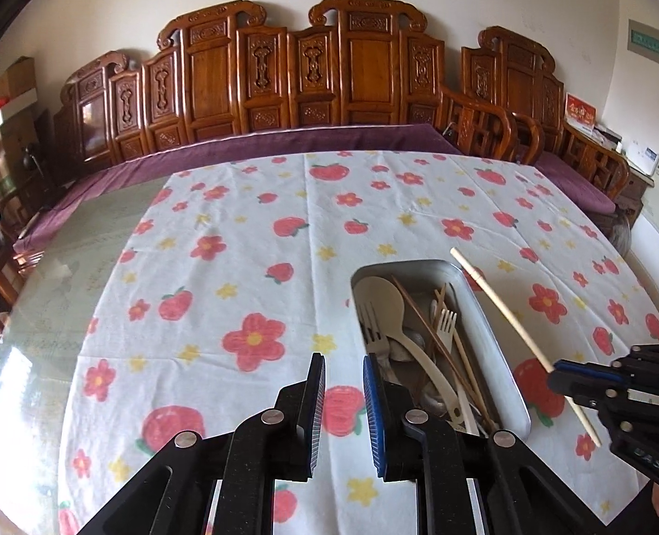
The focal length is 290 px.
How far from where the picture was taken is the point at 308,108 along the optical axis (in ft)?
3.632

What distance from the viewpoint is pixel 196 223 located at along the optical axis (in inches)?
17.49

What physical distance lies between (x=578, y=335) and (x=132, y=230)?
0.747 meters

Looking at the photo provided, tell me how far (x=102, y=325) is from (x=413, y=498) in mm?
419

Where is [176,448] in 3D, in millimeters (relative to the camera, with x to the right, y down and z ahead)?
(-43, 48, 58)

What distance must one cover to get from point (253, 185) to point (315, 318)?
0.336m

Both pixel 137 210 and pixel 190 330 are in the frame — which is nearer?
pixel 190 330

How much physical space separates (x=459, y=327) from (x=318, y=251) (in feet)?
0.665

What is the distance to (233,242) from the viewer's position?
0.403 m

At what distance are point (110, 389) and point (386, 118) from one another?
1313 millimetres

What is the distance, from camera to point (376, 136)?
1.016m

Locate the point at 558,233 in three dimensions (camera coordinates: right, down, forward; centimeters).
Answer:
(44.7, -7.8, 42.8)

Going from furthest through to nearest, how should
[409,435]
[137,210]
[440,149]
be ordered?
[440,149]
[137,210]
[409,435]

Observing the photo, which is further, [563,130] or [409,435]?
[563,130]

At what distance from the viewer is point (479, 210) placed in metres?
0.462

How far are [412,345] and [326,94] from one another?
1.168 meters

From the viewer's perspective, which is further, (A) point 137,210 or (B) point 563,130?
(B) point 563,130

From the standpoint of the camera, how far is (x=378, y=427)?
2.94 inches

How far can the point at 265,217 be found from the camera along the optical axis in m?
0.445

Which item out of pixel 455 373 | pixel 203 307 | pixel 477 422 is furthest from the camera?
pixel 203 307

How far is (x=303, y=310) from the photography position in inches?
12.34

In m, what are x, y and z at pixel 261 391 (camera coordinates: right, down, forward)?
(-0.065, 0.115, 0.246)

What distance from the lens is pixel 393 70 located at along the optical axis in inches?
40.26
